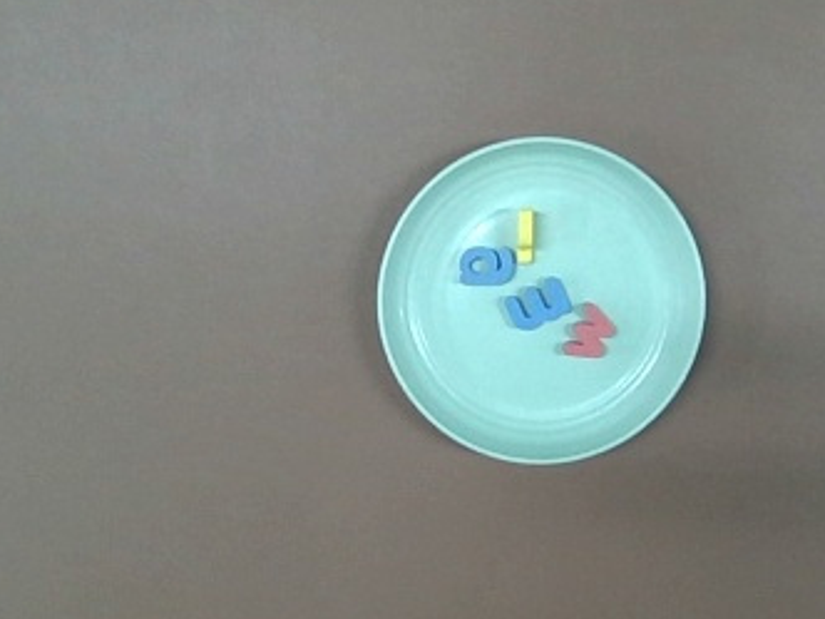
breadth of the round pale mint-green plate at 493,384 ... 19.9 centimeters
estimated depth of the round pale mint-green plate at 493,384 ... 61.2 centimeters
